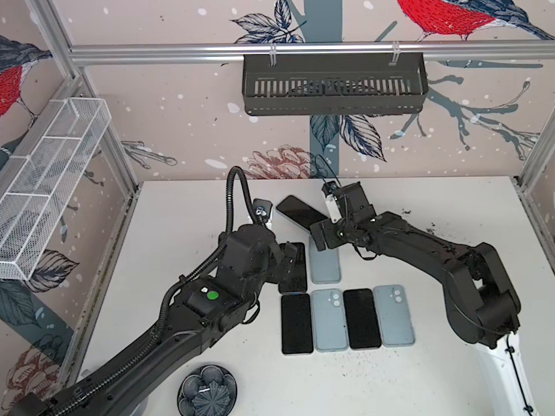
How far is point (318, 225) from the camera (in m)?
0.965
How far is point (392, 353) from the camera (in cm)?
90.7
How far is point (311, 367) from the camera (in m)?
0.888
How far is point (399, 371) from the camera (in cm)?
88.7
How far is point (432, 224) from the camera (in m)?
1.149
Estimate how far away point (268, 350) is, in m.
0.906
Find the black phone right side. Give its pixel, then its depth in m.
(359, 309), 0.969 m
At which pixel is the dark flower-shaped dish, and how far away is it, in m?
(206, 395), 0.837 m
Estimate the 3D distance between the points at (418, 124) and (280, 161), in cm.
41.3
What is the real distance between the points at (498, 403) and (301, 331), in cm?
42.6
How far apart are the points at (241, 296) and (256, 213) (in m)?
0.141
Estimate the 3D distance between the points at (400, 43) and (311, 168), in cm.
44.3
